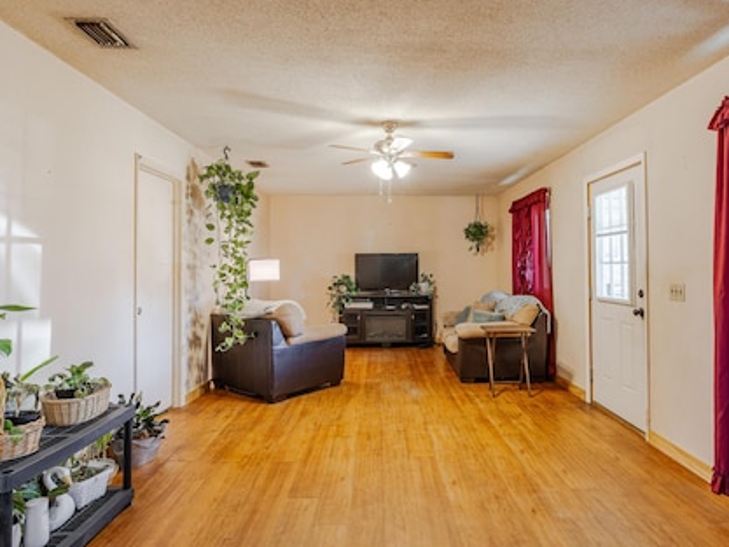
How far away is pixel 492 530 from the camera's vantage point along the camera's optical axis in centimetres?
214

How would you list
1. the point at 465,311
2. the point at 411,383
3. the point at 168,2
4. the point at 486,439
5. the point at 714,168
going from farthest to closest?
the point at 465,311 → the point at 411,383 → the point at 486,439 → the point at 714,168 → the point at 168,2

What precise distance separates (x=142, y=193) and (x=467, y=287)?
519 centimetres

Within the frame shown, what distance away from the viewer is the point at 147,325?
12.6 ft

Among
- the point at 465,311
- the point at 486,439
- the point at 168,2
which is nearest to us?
the point at 168,2

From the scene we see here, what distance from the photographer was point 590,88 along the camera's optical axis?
3.06 metres

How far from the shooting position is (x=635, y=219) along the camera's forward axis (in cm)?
355

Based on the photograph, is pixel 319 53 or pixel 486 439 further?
pixel 486 439

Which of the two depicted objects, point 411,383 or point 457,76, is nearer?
point 457,76

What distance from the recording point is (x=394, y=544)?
2.07m

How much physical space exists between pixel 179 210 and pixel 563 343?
395 cm

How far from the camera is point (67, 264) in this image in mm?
2865

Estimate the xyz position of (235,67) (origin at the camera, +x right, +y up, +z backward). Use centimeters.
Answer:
(-73, 117, -286)

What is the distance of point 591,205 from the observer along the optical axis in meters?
4.28

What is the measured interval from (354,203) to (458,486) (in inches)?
223

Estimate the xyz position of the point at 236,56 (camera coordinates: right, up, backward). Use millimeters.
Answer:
(-683, 1171, -2722)

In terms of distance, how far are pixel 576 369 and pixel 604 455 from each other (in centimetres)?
168

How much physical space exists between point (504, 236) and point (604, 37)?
5.00 meters

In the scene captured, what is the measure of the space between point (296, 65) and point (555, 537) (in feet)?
9.01

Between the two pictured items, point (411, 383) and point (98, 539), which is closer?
point (98, 539)

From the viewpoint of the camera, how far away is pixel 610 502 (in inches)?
93.5

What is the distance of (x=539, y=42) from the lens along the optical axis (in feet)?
8.13

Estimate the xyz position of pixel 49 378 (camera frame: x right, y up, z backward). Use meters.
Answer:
(-1.65, -0.56, -2.63)
